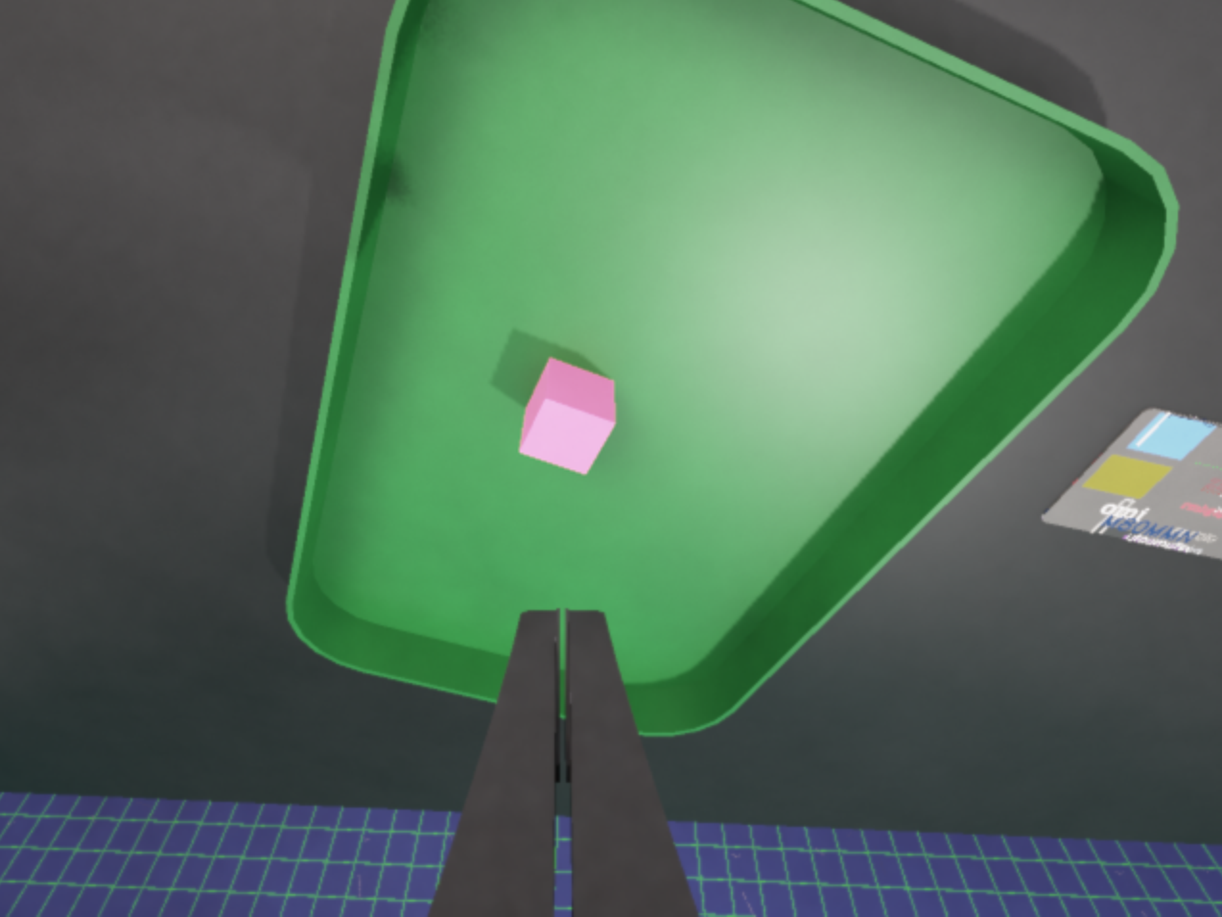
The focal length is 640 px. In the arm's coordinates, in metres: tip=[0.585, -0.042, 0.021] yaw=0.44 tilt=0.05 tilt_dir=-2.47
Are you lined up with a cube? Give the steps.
Cube: at (568, 417)
Spot straight below the gripper: (576, 354)
Error right in the picture: about -0.002 m
Error up in the picture: about -0.008 m
Picture right, in the arm's axes = (cos(yaw), sin(yaw)) = (cos(0.44), sin(0.44)) = (0.905, 0.426)
Picture up, in the arm's axes = (-sin(yaw), cos(yaw)) = (-0.426, 0.905)
Move = error right * picture right + error up * picture up = -0.002 * (0.905, 0.426) + (-0.008) * (-0.426, 0.905) = (0.002, -0.008) m
New position = tip + move = (0.585, -0.042) + (0.002, -0.008) = (0.587, -0.050) m
Distance to move = sqrt(0.002^2 + (-0.008)^2) = 0.008 m
Lined up (within 0.02 m)? 0.008 < 0.02, so yes
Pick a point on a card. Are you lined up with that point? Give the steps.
Card: at (1171, 488)
Spot straight below the gripper: (576, 354)
Error right in the picture: about 0.210 m
Error up in the picture: about -0.049 m
Picture right, in the arm's axes = (cos(yaw), sin(yaw)) = (cos(0.44), sin(0.44)) = (0.905, 0.426)
Picture up, in the arm's axes = (-sin(yaw), cos(yaw)) = (-0.426, 0.905)
Move = error right * picture right + error up * picture up = 0.210 * (0.905, 0.426) + (-0.049) * (-0.426, 0.905) = (0.211, 0.045) m
New position = tip + move = (0.585, -0.042) + (0.211, 0.045) = (0.796, 0.003) m
Distance to move = sqrt(0.211^2 + 0.045^2) = 0.216 m
Lined up (within 0.02 m)? 0.216 >= 0.02, so no
